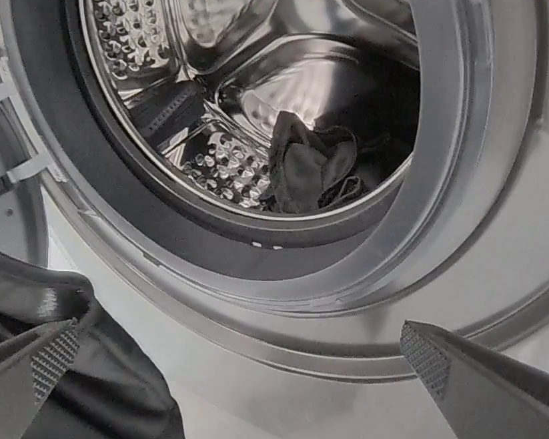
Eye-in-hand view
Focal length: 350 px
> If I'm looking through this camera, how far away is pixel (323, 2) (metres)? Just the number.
0.342
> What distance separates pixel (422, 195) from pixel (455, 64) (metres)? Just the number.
0.052
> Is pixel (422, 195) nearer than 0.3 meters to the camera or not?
yes
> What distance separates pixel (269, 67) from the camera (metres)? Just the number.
0.446
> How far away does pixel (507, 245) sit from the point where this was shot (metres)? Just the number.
0.136
